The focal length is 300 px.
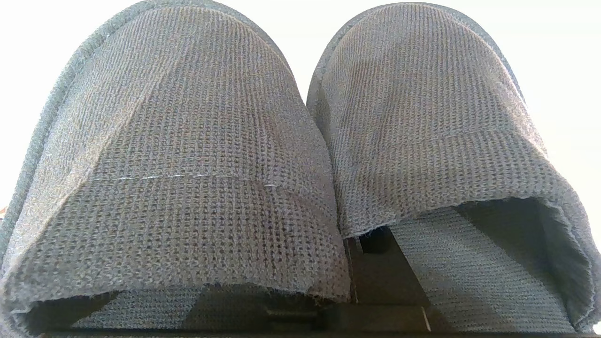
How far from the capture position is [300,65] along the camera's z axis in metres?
0.45

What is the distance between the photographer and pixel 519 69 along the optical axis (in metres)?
0.45

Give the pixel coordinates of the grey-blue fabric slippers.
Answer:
(300,140)
